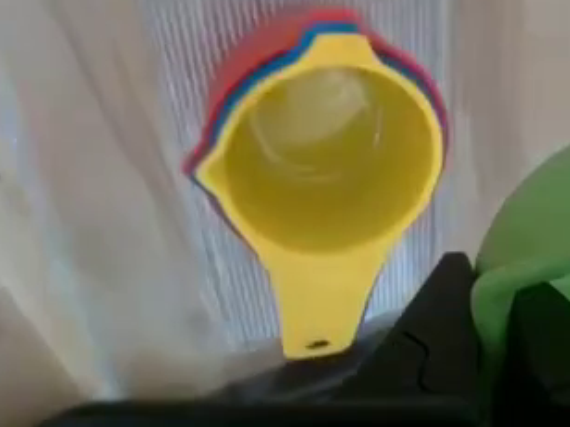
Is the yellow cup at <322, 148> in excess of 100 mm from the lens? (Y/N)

Y

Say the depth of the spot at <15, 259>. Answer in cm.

28.3 cm

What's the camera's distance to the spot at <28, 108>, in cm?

24.8 cm

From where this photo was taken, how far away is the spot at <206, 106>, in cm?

25.5 cm

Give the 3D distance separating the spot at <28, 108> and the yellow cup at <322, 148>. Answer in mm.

112 mm

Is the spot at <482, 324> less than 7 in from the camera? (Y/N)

Y

